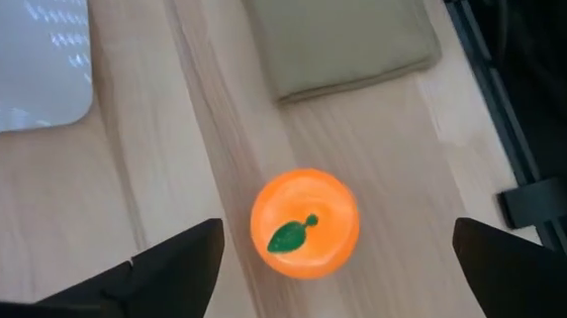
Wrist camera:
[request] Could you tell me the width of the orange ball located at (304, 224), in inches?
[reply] about 2.0 in
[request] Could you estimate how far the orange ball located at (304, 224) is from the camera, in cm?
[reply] about 14.8 cm
